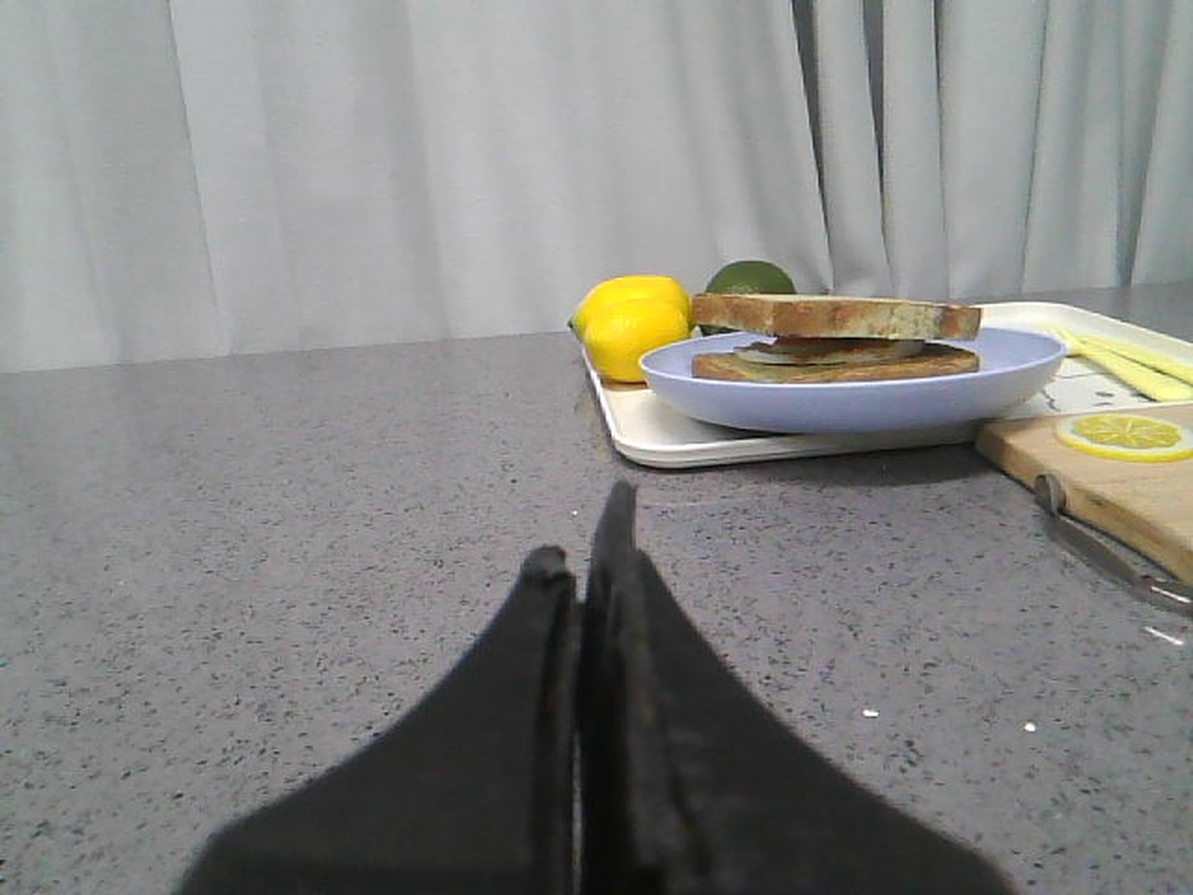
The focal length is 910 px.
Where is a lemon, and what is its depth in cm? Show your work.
Pixel: (630, 327)
Endpoints: (596, 369), (664, 302)
Span in pixels = √((664 − 596)² + (369 − 302)²) = 95 px
Physical span ≈ 6.3 cm
Distance = focal length × physical span / span in pixels = 910 × 6.3 / 95 = 60.3 cm
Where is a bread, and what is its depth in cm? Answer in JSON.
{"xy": [776, 316], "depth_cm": 45.0}
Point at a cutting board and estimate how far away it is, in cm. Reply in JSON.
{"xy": [1138, 502], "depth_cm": 35.6}
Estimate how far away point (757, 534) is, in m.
0.39
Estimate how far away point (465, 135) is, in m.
0.74
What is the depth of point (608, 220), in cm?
77.5
